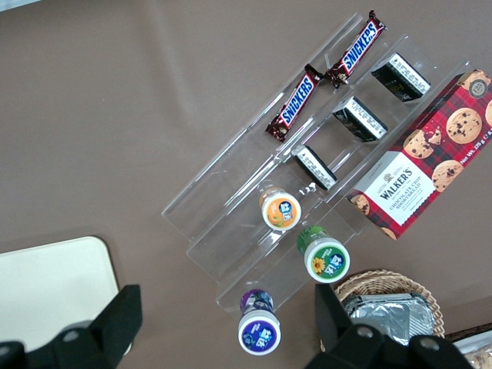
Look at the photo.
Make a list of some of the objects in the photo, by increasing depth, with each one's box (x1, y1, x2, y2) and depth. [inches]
1. chocolate bar: [333, 96, 387, 142]; 16.7 in
2. chocolate bar: [371, 53, 430, 102]; 17.1 in
3. chocolate bar: [292, 145, 337, 191]; 17.1 in
4. chocolate bar: [324, 10, 386, 88]; 20.2 in
5. chocolate bar: [265, 64, 324, 142]; 20.5 in
6. wicker basket: [335, 270, 444, 337]; 22.6 in
7. clear plastic tray: [162, 14, 467, 316]; 23.1 in

